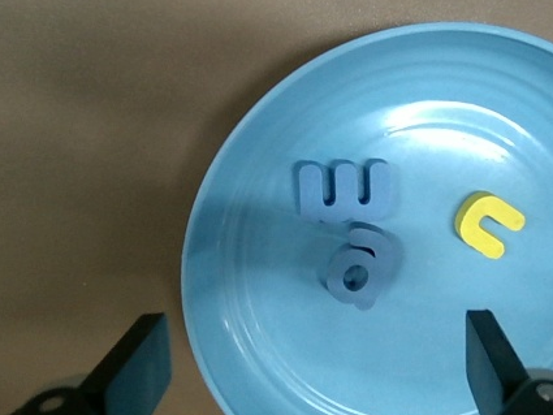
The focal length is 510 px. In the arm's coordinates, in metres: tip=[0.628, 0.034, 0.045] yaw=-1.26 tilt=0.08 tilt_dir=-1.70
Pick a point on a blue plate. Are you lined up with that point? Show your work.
Blue plate: pixel (471, 107)
Going straight down, the gripper lands at: (316, 263)
Offset right in the image ≈ 0.064 m
Offset up in the image ≈ 0.063 m
Image right, in the arm's axes = (cos(yaw), sin(yaw)) = (cos(-1.26), sin(-1.26)) = (0.306, -0.952)
Image up, in the arm's axes = (-sin(yaw), cos(yaw)) = (0.952, 0.306)
Move = offset right * image right + offset up * image up = 0.064 * (0.306, -0.952) + 0.063 * (0.952, 0.306) = (0.080, -0.042) m
Target = tip + move = (0.628, 0.034) + (0.080, -0.042) = (0.708, -0.008) m
Length of the move = sqrt(0.080^2 + (-0.042)^2) = 0.090 m
Lined up (within 0.02 m)? 0.090 >= 0.02, so no
